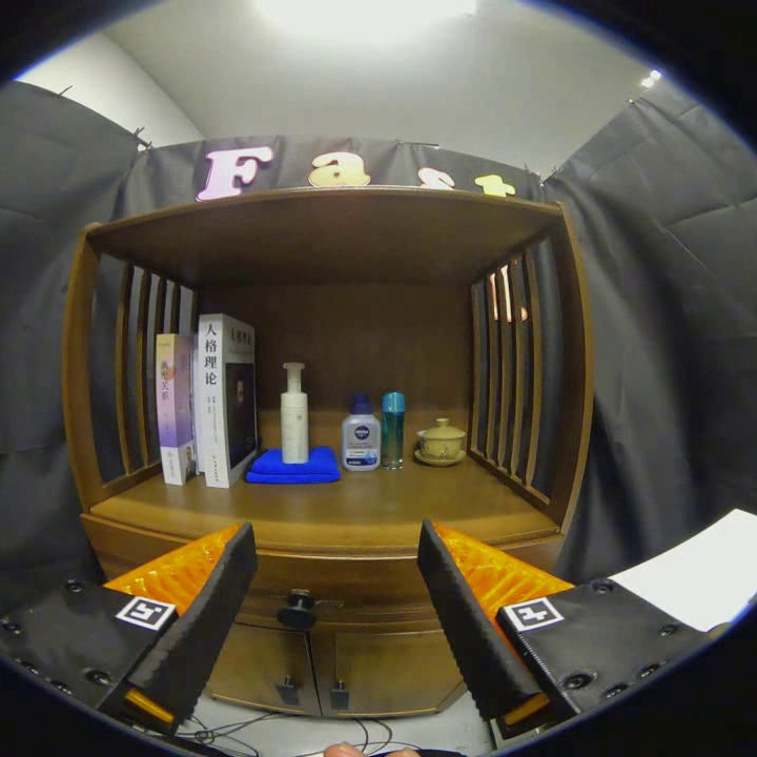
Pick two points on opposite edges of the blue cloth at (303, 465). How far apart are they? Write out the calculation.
Physical size ≈ 12.8 cm
Opposite edges: (251, 468), (337, 464)
Apparent size = √((337 - 251)² + (468 - 464)²) = 86 px
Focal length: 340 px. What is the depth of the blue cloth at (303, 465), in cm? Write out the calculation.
Distance = focal length · physical size / apparent size = 340 · 12.8 / 86 = 50.6 cm
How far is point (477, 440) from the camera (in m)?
0.599
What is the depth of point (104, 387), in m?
0.788
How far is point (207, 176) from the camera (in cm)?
100.4
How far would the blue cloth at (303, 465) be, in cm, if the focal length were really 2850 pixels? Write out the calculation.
Distance = focal length · physical size / apparent size = 2850 · 12.8 / 86 = 424.2 cm
